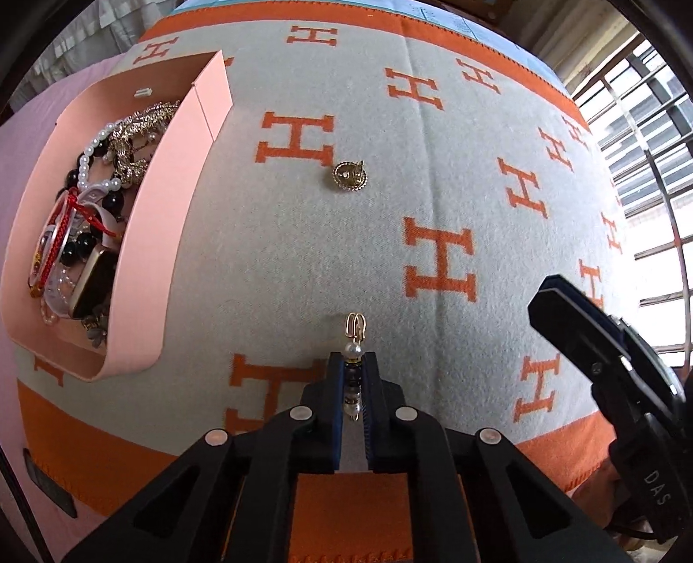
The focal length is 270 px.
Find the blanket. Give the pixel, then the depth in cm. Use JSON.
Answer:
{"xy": [480, 178], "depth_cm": 14.7}

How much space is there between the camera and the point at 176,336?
10.4cm

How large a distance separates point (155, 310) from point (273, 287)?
0.056 metres

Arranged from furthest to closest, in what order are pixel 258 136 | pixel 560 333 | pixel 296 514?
pixel 258 136
pixel 296 514
pixel 560 333

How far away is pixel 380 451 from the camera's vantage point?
0.217 ft

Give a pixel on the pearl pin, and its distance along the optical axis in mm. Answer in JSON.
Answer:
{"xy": [354, 356], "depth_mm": 110}

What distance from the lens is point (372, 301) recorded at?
0.121 meters

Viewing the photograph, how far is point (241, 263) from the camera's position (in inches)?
4.52

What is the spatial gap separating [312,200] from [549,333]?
0.370 feet

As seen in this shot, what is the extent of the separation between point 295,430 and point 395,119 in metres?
0.169

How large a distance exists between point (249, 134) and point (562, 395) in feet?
0.839

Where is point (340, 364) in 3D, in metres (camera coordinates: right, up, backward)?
(-0.002, -0.034, -0.107)

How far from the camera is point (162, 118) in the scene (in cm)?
11.4

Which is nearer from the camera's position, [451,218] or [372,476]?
[372,476]

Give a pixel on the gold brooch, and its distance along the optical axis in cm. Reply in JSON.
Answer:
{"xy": [350, 174], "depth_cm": 13.0}

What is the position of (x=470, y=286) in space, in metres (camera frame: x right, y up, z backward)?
(0.064, -0.002, -0.130)

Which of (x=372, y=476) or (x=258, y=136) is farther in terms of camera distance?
(x=258, y=136)

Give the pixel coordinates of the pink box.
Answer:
(172,206)

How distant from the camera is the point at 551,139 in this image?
18.0 centimetres

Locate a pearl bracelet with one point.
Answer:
(91, 147)

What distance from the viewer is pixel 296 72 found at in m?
0.144

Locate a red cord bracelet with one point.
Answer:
[61,233]

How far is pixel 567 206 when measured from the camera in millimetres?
162
